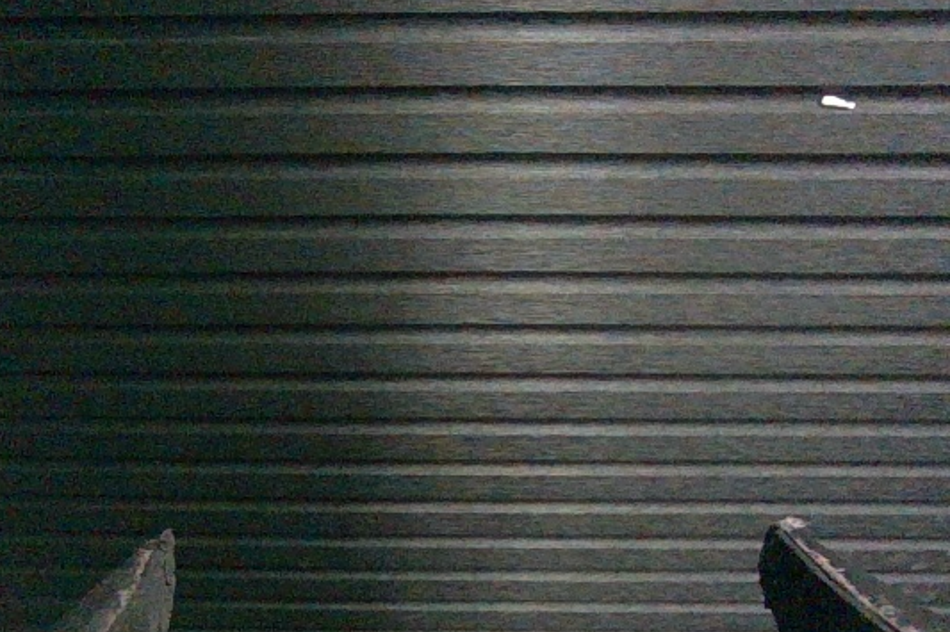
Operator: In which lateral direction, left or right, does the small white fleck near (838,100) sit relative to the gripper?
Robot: right
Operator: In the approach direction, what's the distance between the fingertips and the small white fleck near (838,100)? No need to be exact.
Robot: 7 inches
